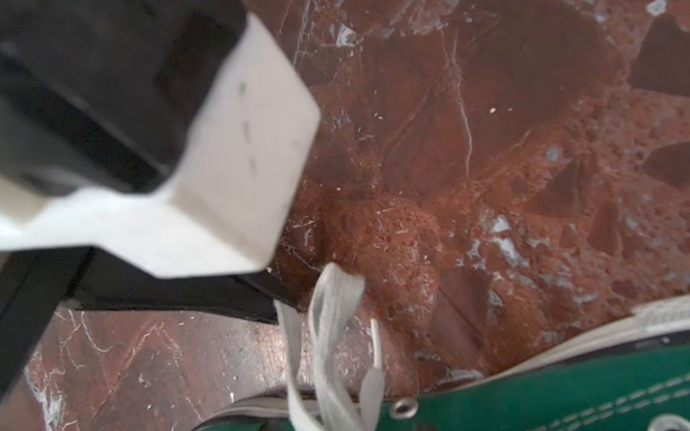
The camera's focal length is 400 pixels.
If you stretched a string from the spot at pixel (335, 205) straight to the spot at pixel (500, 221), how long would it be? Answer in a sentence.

The distance of the spot at pixel (335, 205) from the spot at pixel (500, 221) is about 2.7 inches.

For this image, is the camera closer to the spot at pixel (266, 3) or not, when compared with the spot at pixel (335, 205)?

No

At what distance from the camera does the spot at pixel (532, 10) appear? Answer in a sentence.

From the look of it, the spot at pixel (532, 10) is 6.3 inches from the camera.

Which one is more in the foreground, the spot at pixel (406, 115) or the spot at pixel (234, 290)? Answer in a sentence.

Checking the spot at pixel (406, 115) against the spot at pixel (234, 290), the one with less depth is the spot at pixel (234, 290).

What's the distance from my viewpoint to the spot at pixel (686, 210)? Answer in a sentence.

Measured from the camera, the spot at pixel (686, 210) is 5.2 inches away.

